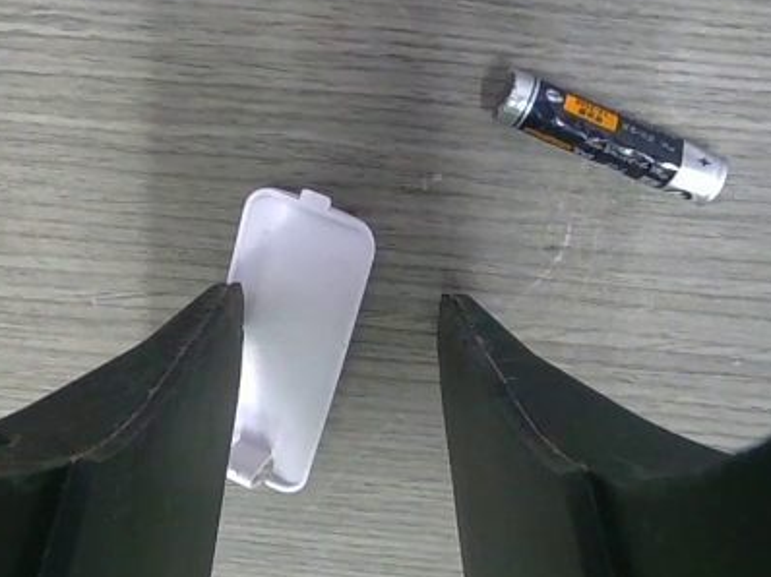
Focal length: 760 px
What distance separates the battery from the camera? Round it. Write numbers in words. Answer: Thirteen centimetres
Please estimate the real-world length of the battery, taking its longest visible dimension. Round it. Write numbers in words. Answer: Four centimetres
